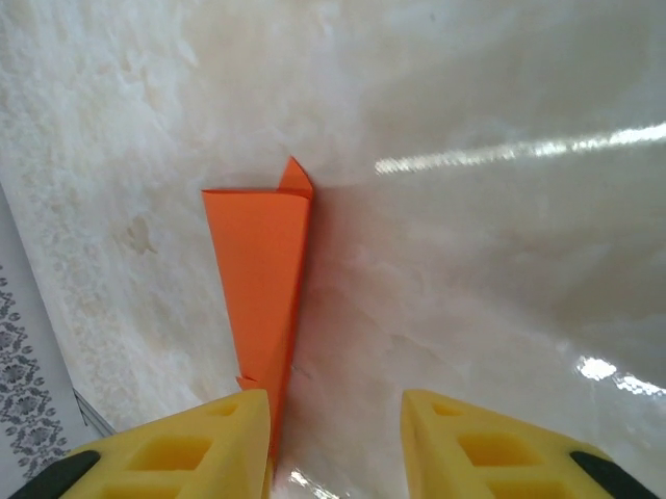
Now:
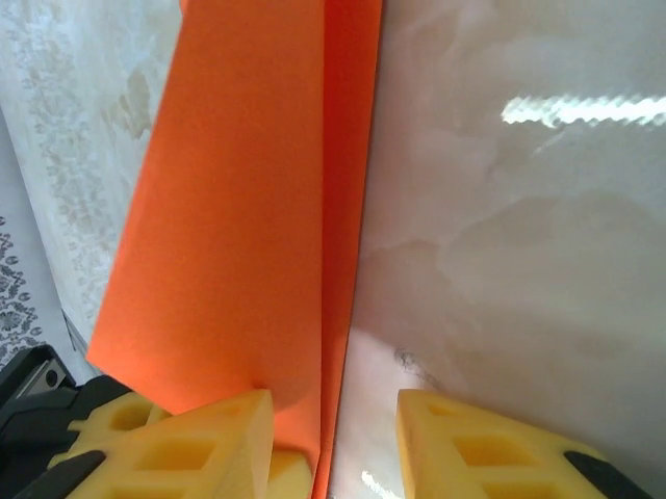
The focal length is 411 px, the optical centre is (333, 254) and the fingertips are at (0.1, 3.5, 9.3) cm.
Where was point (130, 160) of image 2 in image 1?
[137, 267]
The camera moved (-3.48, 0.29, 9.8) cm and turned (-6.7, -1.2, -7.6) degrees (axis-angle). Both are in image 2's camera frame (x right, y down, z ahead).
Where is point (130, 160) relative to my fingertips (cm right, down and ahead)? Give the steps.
In image 1: (137, 267)
Lens distortion: small
Corrected for the turn = (137, 267) rotated by (6.7, 1.2, 7.6) degrees = (149, 194)
Disparity in y = 194 - 160 = 34 px
Pixels from centre = 194 - 254 = -60 px
Depth = (focal length * move down - pixels from centre * move ahead) / disparity = (411 * 0.29 - (-60) * 9.8) / 34 = (119.19 - (-588)) / 34 = 707.19 / 34 = 20.8 cm
Right of the camera = (x - centre x) * depth / focal length = (130 - 333) * 20.8 / 411 = -10.3 cm
Down from the camera = (y - centre y) * depth / focal length = (160 - 254) * 20.8 / 411 = -4.8 cm
Offset = (right, down, depth) - fingertips = (-10.3, -4.8, 20.8) - (0.1, 3.5, 9.3) = (-10.4, -8.3, 11.5) cm
Between the fingers? no
